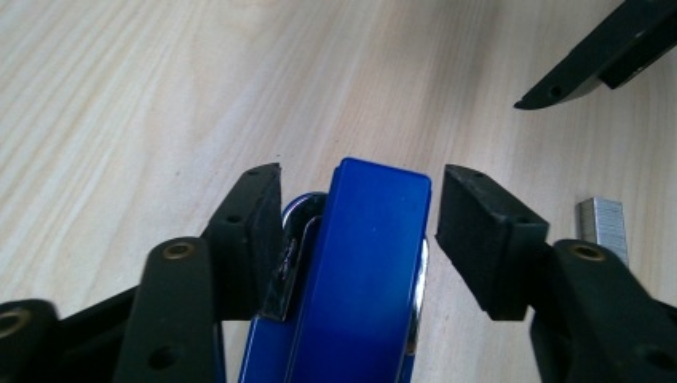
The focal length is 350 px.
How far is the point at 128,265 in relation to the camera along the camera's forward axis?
0.421ft

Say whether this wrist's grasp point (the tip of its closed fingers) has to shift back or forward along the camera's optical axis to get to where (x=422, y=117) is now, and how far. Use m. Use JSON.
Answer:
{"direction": "forward", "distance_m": 0.045}

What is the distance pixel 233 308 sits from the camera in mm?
77

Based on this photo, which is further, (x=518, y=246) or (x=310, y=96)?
(x=310, y=96)

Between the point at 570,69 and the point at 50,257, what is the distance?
0.184 m

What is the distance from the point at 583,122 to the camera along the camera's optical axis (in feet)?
0.540

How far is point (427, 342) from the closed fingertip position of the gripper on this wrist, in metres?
0.056

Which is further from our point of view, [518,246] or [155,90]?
[155,90]

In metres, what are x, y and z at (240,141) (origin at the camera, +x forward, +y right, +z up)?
(0.147, -0.041, 0.021)

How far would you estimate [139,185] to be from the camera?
138mm

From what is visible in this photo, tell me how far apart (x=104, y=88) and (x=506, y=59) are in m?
0.191

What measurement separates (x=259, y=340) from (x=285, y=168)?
2.70 inches

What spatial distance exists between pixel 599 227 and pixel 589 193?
0.82 inches

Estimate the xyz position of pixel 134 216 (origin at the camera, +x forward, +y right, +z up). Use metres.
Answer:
(0.134, -0.079, -0.010)

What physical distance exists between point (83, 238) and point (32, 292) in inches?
0.93

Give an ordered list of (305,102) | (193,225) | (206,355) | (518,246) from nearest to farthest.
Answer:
(206,355), (518,246), (193,225), (305,102)

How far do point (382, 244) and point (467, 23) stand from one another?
154mm

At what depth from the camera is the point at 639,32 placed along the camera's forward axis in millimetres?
86

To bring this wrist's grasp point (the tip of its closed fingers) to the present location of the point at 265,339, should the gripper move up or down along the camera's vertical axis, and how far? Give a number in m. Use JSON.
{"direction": "down", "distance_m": 0.038}

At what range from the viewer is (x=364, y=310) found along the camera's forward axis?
0.073 meters

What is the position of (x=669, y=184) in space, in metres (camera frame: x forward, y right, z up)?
(0.157, 0.153, 0.003)

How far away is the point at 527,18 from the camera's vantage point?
0.603ft

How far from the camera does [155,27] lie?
0.164 meters

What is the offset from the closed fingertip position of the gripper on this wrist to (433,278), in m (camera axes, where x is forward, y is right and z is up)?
(0.022, 0.027, -0.027)

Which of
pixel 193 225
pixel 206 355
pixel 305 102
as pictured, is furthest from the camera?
pixel 305 102

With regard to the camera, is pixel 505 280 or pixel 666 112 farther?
pixel 666 112

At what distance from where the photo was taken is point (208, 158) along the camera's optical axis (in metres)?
0.144
